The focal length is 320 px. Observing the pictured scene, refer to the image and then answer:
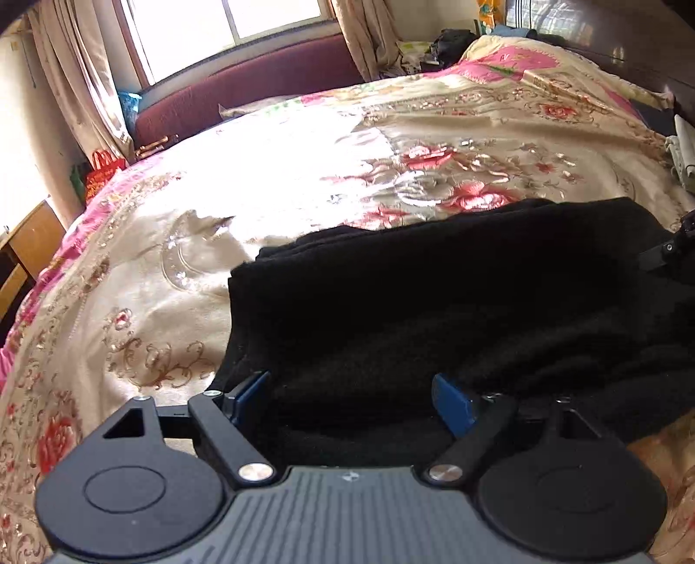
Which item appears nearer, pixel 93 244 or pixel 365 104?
pixel 93 244

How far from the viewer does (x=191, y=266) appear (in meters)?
0.36

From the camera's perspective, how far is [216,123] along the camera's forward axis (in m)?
1.77

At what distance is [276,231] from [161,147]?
1.86 meters

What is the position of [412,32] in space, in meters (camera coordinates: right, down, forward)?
(0.447, -1.905, 1.684)

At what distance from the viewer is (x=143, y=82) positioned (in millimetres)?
1564

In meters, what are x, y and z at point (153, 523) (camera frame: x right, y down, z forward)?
(-0.034, 0.039, 0.039)

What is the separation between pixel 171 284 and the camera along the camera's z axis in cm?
34.2

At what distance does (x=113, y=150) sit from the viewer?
1581mm

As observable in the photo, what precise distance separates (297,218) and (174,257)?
6.79 inches

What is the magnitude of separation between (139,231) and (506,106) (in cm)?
83.2

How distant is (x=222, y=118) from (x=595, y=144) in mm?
2064

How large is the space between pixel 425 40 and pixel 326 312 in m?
2.48

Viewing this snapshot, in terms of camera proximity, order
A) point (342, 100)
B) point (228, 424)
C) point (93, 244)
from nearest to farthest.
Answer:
1. point (228, 424)
2. point (93, 244)
3. point (342, 100)

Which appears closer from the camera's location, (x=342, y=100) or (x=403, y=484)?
(x=403, y=484)

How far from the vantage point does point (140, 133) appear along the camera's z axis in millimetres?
1671

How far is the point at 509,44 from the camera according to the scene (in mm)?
829

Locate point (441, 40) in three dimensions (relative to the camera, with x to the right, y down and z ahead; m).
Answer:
(0.498, -1.402, 1.274)

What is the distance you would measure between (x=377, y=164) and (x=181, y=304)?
340mm

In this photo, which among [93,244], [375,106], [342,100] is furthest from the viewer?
[342,100]

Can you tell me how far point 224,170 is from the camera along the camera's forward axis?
1.955 ft

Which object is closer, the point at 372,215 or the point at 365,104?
the point at 372,215

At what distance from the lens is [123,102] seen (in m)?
1.52
